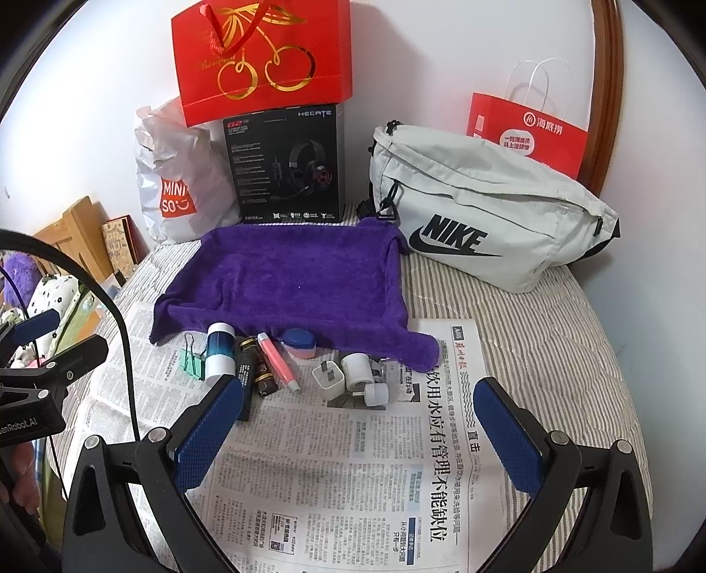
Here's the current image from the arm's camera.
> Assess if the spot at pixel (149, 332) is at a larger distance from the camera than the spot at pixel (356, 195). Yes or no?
no
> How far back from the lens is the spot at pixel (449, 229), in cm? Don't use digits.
thirty-six centimetres
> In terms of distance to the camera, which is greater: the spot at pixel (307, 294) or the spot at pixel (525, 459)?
the spot at pixel (307, 294)
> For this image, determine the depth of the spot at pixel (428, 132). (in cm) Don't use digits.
thirty-five centimetres
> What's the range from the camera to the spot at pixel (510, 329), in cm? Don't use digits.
thirty-three centimetres
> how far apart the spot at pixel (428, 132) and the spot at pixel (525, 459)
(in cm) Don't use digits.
forty-two centimetres
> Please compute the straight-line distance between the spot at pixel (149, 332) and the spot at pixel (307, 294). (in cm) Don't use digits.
twenty-six centimetres
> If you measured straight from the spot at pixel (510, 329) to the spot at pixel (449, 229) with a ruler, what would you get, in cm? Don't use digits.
sixteen centimetres
